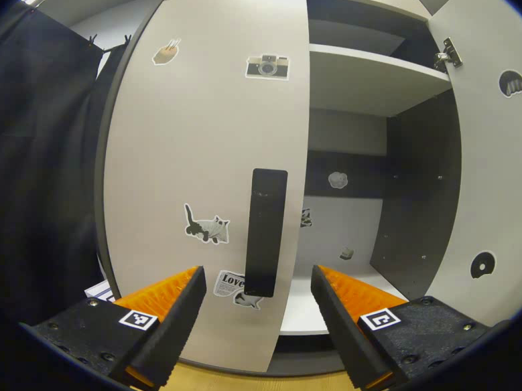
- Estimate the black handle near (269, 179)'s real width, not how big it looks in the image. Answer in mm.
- That'd be about 31 millimetres.
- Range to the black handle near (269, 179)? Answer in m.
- I'd say 0.192 metres.
